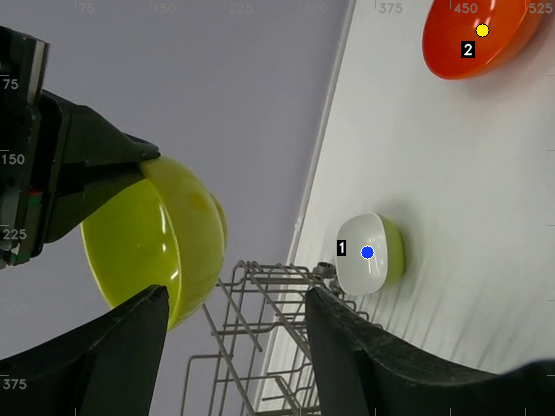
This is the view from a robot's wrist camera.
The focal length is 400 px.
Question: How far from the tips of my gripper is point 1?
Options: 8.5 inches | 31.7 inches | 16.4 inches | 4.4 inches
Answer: 16.4 inches

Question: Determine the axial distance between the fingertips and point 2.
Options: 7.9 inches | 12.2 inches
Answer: 12.2 inches

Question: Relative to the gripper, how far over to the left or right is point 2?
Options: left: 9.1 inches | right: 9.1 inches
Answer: right: 9.1 inches

